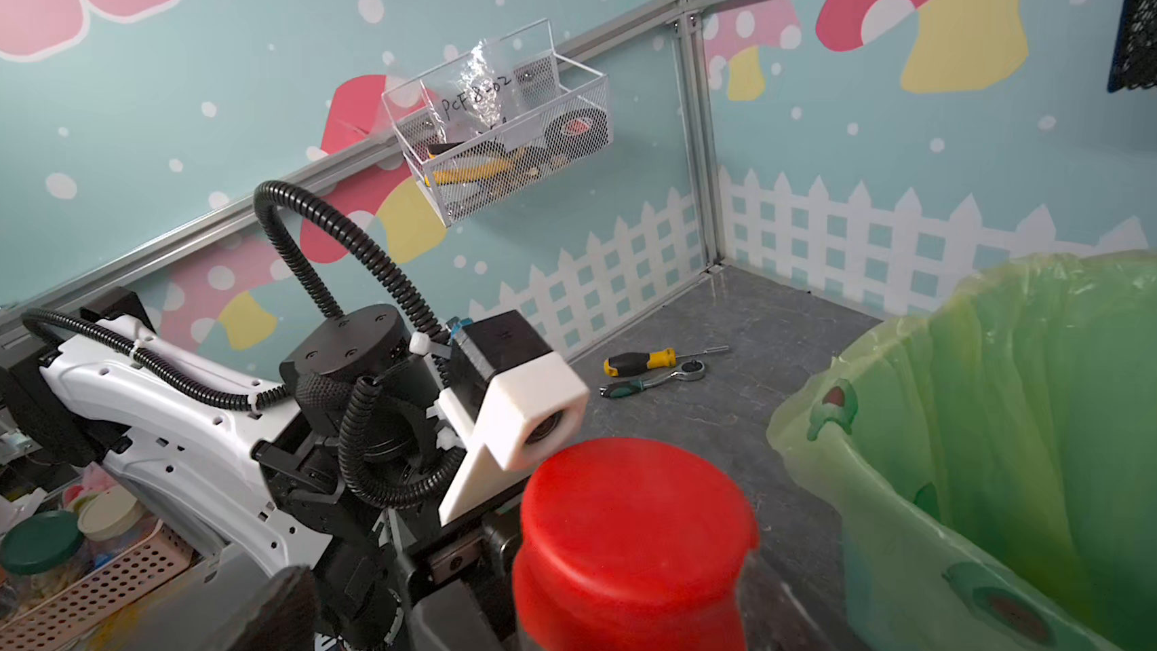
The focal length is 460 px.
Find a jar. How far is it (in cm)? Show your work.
Location: (45, 554)
Endpoints: (30, 517), (58, 592)
Size in pixels = √((58 - 30)² + (592 - 517)²) = 80 px
Physical size ≈ 11.2 cm
Depth = focal length · physical size / size in pixels = 460 · 11.2 / 80 = 64.4 cm
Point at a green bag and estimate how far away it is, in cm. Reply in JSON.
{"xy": [981, 435], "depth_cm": 29.3}
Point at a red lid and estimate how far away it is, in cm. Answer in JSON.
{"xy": [637, 523], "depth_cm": 11.9}
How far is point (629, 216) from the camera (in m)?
0.834
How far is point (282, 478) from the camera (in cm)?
29.7
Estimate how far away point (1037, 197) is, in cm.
46.4
